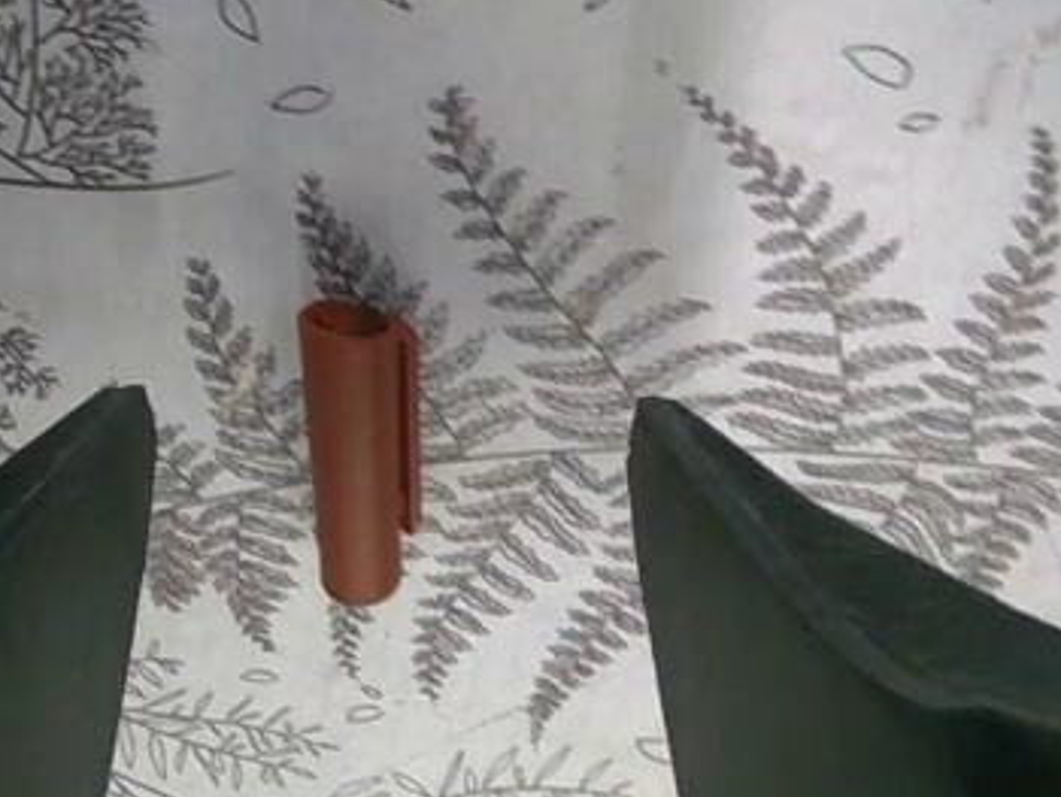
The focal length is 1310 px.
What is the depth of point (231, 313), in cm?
16.2
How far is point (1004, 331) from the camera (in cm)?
16.7
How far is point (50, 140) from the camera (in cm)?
15.2
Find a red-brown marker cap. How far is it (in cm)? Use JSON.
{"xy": [359, 346], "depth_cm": 15.3}
